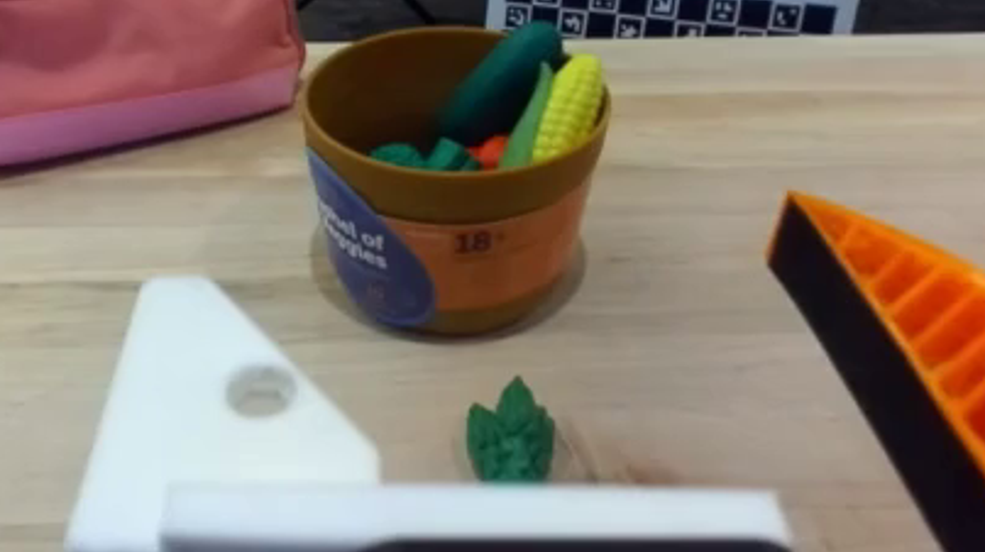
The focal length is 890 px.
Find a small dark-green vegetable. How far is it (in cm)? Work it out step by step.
Location: (512, 433)
Opposite edges: (465, 429), (556, 429)
Size in the image = 556 − 465 = 91 px
Actual size ≈ 3.7 cm
Depth = focal length × actual size ÷ size in the image = 890 × 3.7 ÷ 91 = 36.2 cm
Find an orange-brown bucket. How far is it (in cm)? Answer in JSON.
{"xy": [448, 194], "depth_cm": 36.0}
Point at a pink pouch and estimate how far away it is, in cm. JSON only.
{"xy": [94, 59], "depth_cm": 55.1}
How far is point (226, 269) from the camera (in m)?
0.452
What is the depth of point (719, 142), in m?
0.550
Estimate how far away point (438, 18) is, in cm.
297.7
